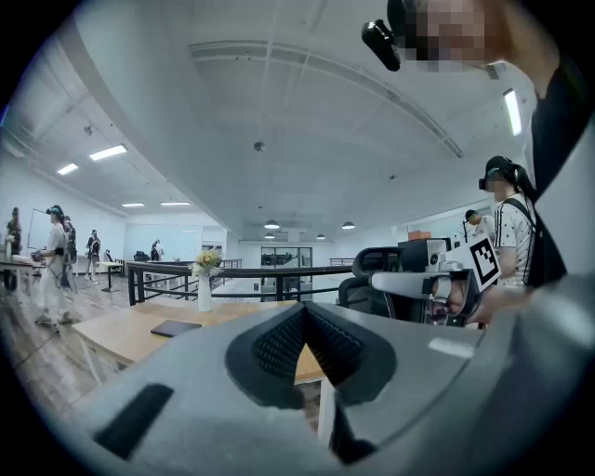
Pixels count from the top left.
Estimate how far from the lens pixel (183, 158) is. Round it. Around 150 cm.
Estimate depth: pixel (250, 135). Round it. 217 cm or so.
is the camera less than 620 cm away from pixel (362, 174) yep
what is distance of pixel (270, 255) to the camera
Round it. About 675 cm.
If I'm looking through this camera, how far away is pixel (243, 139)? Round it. It's 224 cm away.
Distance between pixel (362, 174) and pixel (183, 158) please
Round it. Roughly 358 cm.
